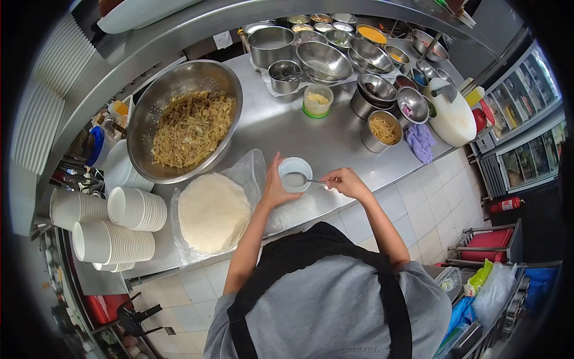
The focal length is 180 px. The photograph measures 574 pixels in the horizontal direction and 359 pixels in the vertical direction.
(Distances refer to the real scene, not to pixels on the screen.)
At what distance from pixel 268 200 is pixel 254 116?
33.5 centimetres

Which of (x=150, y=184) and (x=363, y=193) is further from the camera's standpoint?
(x=150, y=184)

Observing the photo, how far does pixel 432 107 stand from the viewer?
1.941 feet

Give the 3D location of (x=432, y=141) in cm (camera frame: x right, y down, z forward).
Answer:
(63.0, -18.6, 63.7)

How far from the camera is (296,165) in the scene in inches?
21.16

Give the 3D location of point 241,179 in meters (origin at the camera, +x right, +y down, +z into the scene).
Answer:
(-0.163, -0.012, 0.568)

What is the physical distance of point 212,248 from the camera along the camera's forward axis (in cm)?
52.0

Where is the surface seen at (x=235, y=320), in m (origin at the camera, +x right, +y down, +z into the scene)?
(-0.083, 0.199, 0.201)

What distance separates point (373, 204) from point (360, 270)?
199 millimetres

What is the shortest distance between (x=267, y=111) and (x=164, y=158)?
0.40 metres

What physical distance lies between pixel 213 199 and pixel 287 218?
24.3cm

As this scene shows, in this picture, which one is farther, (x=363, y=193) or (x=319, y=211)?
(x=319, y=211)

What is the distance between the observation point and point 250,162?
541 millimetres

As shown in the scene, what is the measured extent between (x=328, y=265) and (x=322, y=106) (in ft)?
1.80

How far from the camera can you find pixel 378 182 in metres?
0.58

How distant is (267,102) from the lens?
65.4cm

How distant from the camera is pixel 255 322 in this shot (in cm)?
18.8

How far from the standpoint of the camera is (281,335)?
0.520 ft

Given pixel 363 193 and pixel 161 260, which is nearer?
pixel 363 193

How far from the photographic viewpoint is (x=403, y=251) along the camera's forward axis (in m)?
0.36

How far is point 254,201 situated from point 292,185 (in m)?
0.13
